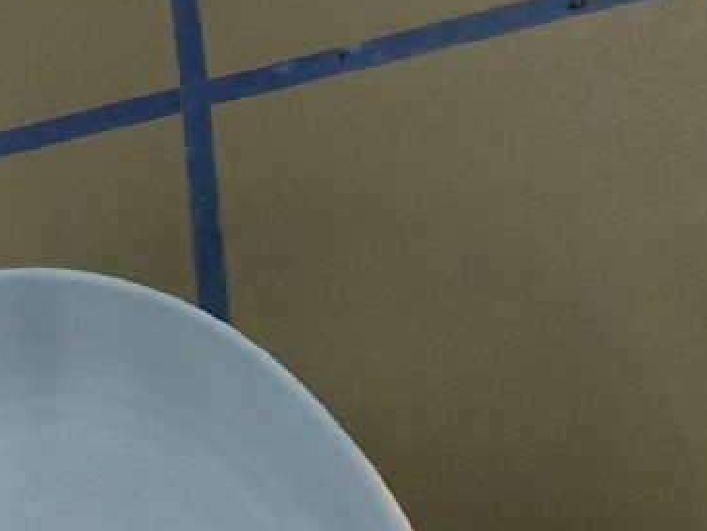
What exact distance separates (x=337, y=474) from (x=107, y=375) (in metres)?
0.071

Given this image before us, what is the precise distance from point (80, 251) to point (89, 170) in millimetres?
29

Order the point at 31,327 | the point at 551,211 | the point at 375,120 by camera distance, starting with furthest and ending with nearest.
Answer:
the point at 375,120, the point at 551,211, the point at 31,327

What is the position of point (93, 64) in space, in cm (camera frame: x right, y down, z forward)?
(-9.1, -7.1, 31.4)

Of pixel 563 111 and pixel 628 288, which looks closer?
pixel 628 288

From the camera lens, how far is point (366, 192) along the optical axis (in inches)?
10.90

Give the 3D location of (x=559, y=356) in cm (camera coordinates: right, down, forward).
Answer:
(5.7, 2.5, 24.9)

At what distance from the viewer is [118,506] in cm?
23.7

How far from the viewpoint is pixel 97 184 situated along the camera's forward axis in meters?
0.298

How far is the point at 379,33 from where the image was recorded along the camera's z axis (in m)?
0.294

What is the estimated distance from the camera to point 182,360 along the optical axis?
0.752ft

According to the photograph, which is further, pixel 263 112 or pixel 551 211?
pixel 263 112

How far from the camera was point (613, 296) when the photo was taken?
0.826ft

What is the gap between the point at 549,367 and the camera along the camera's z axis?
24.9cm

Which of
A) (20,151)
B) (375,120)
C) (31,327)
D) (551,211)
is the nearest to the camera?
(31,327)

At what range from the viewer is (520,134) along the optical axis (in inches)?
10.74

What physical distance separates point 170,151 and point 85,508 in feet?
0.391

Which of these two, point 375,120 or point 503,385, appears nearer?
point 503,385

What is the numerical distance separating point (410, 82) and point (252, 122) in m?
0.053

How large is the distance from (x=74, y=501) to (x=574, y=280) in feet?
0.497

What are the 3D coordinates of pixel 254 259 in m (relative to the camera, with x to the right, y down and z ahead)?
(-0.031, -0.002, 0.277)

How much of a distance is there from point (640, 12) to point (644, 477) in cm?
14.0

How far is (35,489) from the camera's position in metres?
0.241
